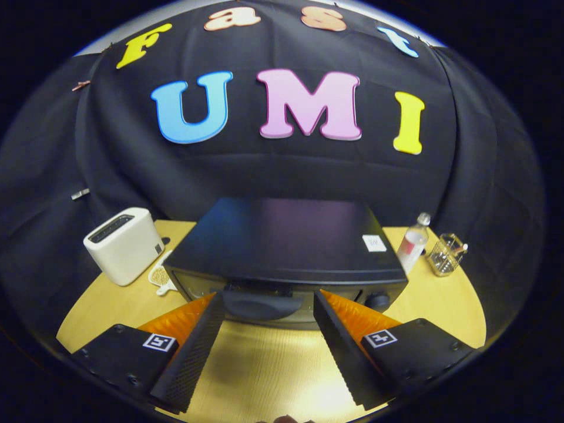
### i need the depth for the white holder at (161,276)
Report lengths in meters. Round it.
Maybe 0.39 m.

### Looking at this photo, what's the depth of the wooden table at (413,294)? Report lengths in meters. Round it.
Its depth is about 0.33 m.

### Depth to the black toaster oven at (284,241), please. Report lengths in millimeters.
That's 273 mm.

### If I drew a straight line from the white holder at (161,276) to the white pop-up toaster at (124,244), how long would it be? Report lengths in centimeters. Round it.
I get 14 cm.

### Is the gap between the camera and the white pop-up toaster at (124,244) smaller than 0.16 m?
no

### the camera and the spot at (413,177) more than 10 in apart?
yes

